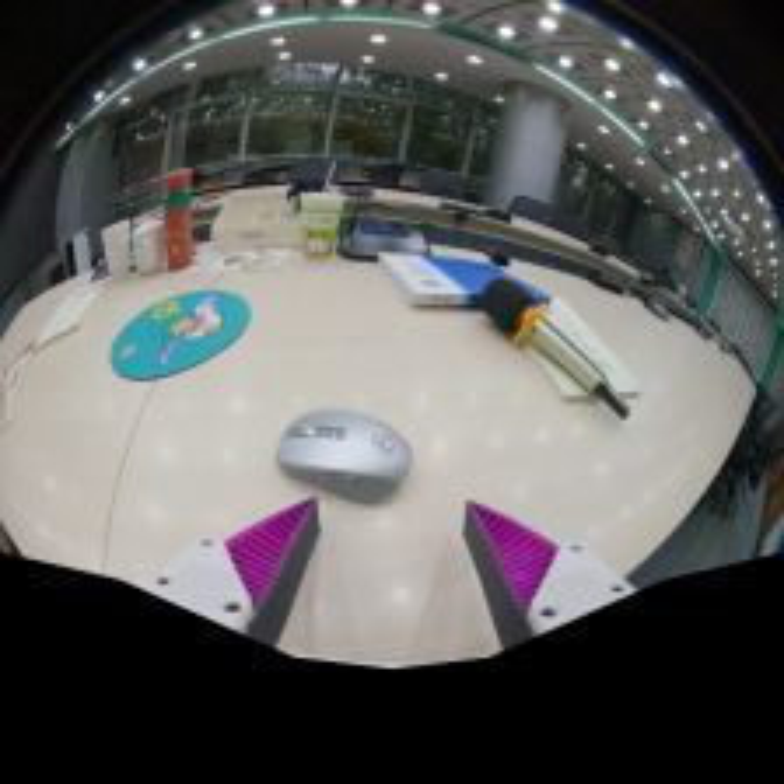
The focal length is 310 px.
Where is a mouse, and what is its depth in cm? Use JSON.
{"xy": [351, 456], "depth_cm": 20.2}
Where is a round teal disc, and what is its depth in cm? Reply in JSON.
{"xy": [173, 337], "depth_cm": 31.4}
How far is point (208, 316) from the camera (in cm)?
35.8
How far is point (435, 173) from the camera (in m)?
2.682
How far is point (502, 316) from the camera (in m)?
0.408
